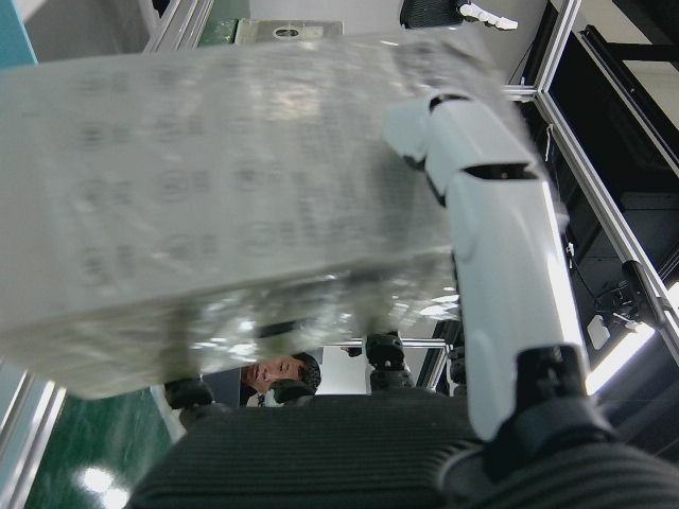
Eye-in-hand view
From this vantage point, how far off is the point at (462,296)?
99 mm from the camera.

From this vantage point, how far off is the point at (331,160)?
151 mm from the camera.

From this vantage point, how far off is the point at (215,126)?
154 mm from the camera.

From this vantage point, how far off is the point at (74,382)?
200 mm from the camera.

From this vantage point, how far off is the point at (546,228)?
96 mm from the camera.

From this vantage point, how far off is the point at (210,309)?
142 mm from the camera.

